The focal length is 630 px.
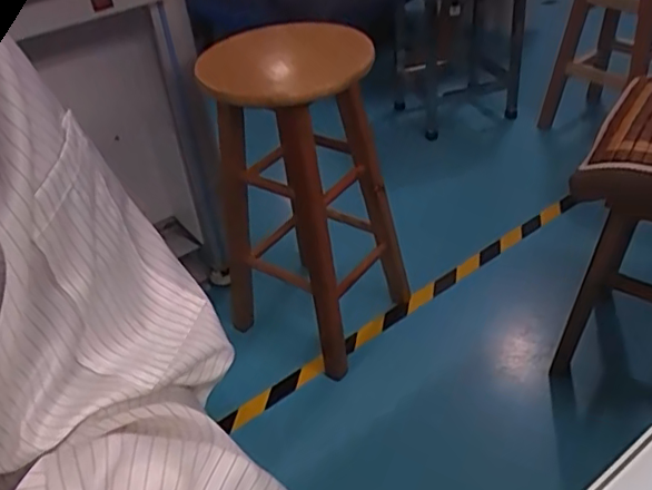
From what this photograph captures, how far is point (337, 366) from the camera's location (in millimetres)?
1294

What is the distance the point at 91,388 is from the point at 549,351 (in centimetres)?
119.9

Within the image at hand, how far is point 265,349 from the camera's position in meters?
1.422

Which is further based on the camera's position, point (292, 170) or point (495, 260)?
point (495, 260)

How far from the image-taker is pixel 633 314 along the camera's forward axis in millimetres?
1182

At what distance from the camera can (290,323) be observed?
1.390m

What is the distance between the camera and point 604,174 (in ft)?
3.274

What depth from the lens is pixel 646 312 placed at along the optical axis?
45.04 inches

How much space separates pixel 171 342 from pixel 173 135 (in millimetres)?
965

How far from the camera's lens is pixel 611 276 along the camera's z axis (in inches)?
46.32

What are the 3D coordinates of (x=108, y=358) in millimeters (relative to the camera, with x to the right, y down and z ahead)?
(-108, 56, 311)

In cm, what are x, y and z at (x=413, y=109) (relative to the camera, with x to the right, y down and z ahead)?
(31.7, -49.0, 227.1)

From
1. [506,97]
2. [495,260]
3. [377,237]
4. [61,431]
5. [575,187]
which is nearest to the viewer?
[61,431]

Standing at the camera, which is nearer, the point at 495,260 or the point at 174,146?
the point at 174,146

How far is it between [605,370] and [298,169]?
2.660ft

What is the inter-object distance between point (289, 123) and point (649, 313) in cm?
73.8

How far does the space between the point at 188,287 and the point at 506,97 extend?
7.328ft

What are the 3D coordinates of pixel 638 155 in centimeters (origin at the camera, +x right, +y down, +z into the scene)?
(51.1, -14.7, 102.5)

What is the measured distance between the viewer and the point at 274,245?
164.9cm

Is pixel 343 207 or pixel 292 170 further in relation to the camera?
pixel 343 207

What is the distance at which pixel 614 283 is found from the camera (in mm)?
1159

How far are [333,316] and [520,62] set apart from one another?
4.631 ft

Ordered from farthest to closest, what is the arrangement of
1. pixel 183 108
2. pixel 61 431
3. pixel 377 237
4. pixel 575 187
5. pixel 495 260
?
1. pixel 495 260
2. pixel 377 237
3. pixel 183 108
4. pixel 575 187
5. pixel 61 431
